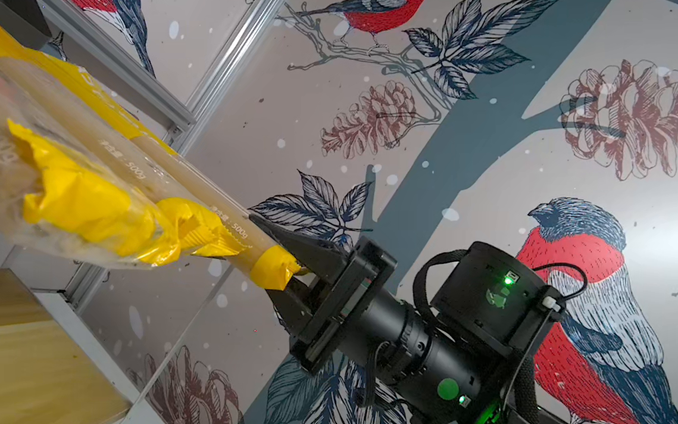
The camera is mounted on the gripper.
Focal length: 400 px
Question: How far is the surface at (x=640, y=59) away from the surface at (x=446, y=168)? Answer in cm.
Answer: 28.5

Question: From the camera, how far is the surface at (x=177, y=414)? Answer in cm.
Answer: 68.9

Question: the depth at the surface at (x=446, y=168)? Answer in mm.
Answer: 691

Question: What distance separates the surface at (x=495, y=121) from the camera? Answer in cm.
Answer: 69.3

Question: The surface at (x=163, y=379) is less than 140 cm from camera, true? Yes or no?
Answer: yes

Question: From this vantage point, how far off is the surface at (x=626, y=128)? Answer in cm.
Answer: 66.5

